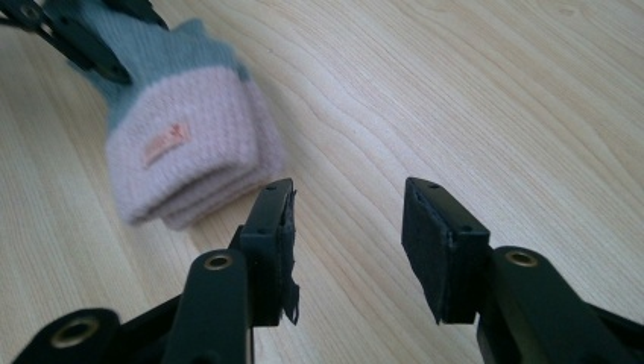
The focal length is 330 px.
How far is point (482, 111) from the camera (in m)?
0.211
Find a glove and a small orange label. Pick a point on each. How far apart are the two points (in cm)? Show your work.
Glove: pixel (193, 146), depth ≈ 15.6 cm
Small orange label: pixel (175, 135), depth ≈ 15.9 cm
Offset in the image plane ≈ 1.1 cm
Depth offset = 15.9 - 15.6 = 0.3 cm
Straight-line distance = √(offset in the image plane² + depth offset²) = √(1.1² + 0.3²) = 1.1 cm
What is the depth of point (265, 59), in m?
0.238
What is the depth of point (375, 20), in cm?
24.5
